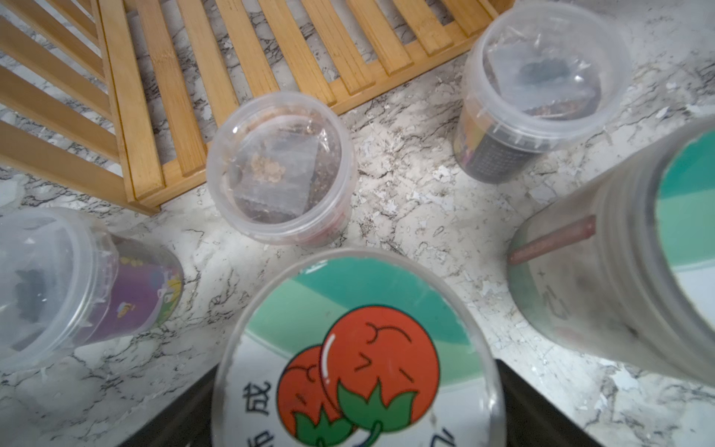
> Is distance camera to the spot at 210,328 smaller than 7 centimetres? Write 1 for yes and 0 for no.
0
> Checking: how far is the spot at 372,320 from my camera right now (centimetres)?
7.0
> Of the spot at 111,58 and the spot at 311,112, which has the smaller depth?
spot at 311,112
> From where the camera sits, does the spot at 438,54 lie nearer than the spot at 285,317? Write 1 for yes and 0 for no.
0
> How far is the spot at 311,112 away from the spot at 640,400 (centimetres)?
22.6
